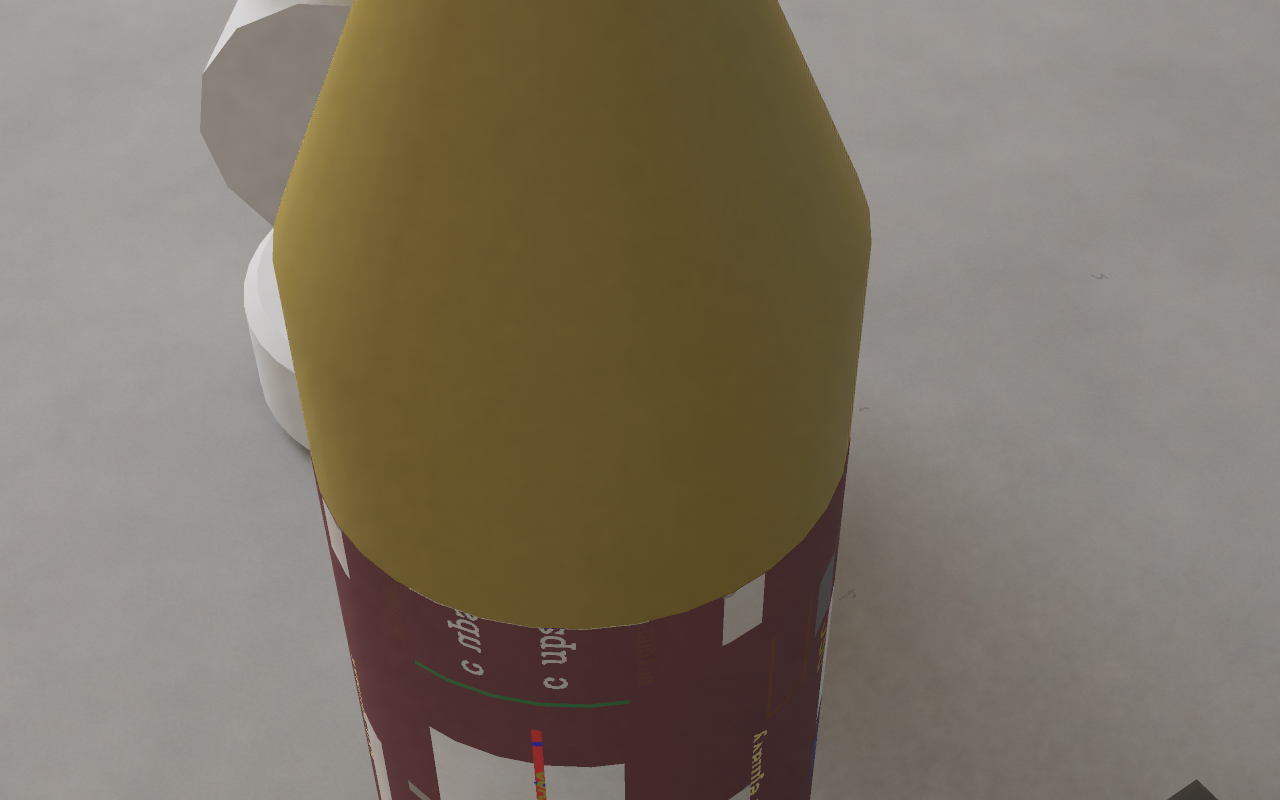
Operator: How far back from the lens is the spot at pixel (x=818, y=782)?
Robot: 0.39 m
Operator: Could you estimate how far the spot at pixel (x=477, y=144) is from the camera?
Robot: 0.19 m
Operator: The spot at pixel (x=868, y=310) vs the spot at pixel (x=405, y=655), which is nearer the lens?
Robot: the spot at pixel (x=405, y=655)
